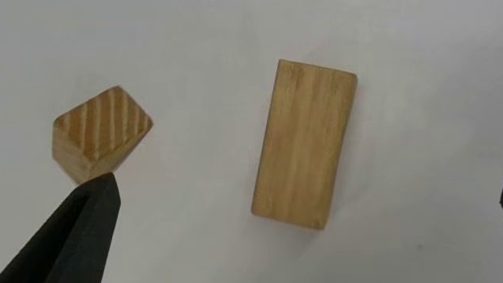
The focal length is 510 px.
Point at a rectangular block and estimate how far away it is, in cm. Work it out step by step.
Location: (313, 89)
Edges: (286, 221), (319, 66)
Size in pixels = sqrt((319 - 286)^2 + (221 - 66)^2) = 158 px
Real size: about 5.9 cm
Distance = focal length * real size / size in pixels = 510 * 5.9 / 158 = 19.0 cm
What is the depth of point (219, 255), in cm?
23.4
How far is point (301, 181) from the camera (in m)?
0.19
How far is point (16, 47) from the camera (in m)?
0.24
